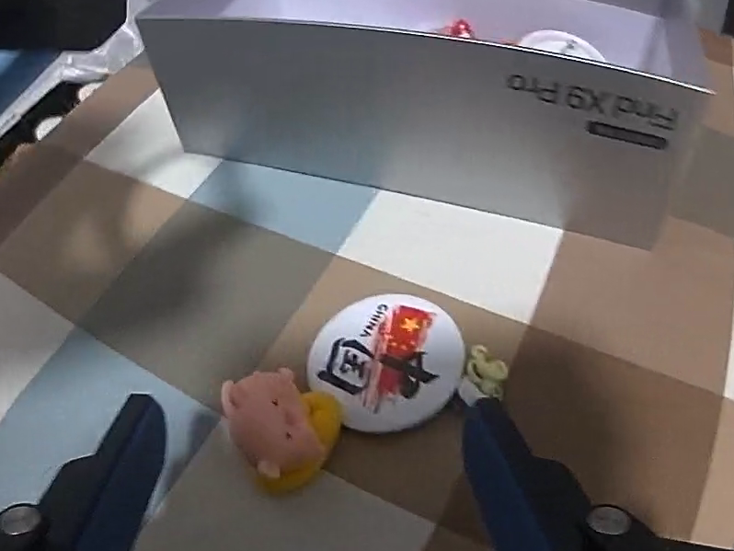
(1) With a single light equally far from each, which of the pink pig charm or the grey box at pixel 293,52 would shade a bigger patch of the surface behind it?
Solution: the grey box
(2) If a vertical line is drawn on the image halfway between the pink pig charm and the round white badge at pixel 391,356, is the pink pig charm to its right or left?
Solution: left
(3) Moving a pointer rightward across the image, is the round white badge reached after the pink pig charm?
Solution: yes
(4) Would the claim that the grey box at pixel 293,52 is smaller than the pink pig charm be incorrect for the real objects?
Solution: yes
